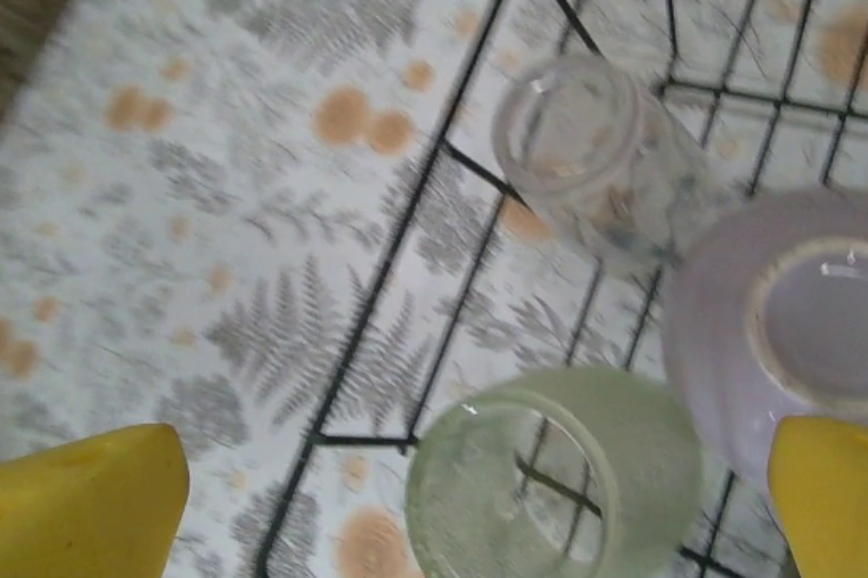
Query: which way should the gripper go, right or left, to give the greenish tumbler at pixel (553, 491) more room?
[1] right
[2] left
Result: [2]
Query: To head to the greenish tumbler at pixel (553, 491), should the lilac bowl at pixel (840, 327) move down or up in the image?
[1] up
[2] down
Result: [2]
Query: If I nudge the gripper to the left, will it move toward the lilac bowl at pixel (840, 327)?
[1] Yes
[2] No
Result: [2]
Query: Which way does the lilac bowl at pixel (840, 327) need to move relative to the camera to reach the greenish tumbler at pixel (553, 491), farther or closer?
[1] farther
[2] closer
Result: [1]
